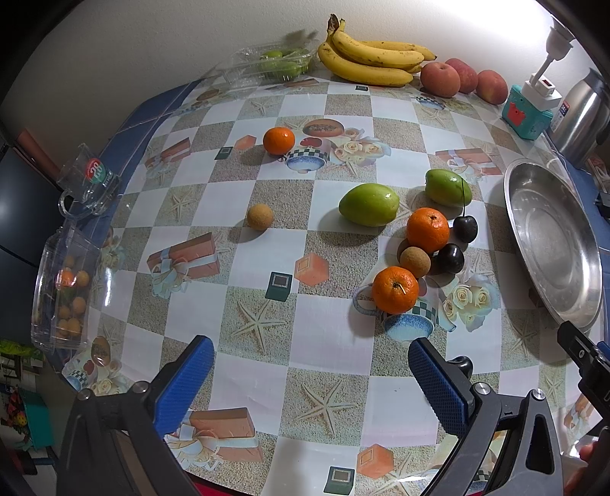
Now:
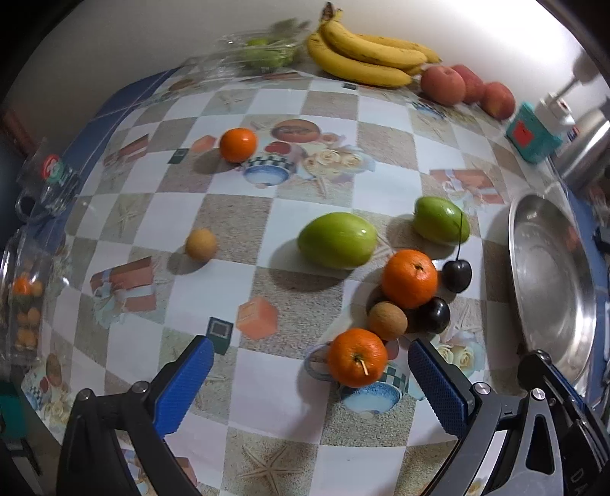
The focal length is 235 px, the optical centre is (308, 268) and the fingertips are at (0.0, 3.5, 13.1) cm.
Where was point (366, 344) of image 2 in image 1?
[401, 274]
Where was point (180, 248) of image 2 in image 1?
[240, 222]
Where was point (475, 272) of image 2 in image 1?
[481, 227]
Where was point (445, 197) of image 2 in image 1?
[449, 170]
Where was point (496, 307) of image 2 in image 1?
[504, 257]
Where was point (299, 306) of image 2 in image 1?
[345, 257]
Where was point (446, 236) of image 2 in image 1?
[452, 199]
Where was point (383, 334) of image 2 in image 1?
[413, 269]
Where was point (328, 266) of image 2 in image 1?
[365, 224]
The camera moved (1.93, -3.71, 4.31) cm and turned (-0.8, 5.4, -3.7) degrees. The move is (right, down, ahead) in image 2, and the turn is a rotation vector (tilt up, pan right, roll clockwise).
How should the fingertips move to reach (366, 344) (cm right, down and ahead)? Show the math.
In image 1: (401, 274)
Lens distortion: small
Without the rotation = (401, 274) rotated by (0.8, -5.4, 3.7) degrees = (376, 276)
Parallax in y = 276 - 344 = -68 px
Pixels from centre = 276 - 268 = 8 px
Depth = (focal length × move down - pixels from centre × move ahead) / parallax = (235 × (-3.71) - 8 × 4.31) / (-68) = (-871.85 - 34.48) / (-68) = -906.33 / (-68) = 13.3 cm
Right of the camera ≈ 3.5 cm
Down from the camera ≈ 4.6 cm
Offset = (right, down, depth) - fingertips = (3.5, 4.6, 13.3) - (0.0, 3.5, 13.1) = (3.5, 1.1, 0.2) cm
Between the fingers? maybe
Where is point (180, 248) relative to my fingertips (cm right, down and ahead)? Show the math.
In image 1: (240, 222)
Lens distortion: too large to triangulate
Estimated depth ≈ 17.5 cm
Right of the camera ≈ -10.7 cm
Down from the camera ≈ -1.7 cm
Offset = (right, down, depth) - fingertips = (-10.7, -1.7, 17.5) - (0.0, 3.5, 13.1) = (-10.7, -5.2, 4.4) cm
Between the fingers? no
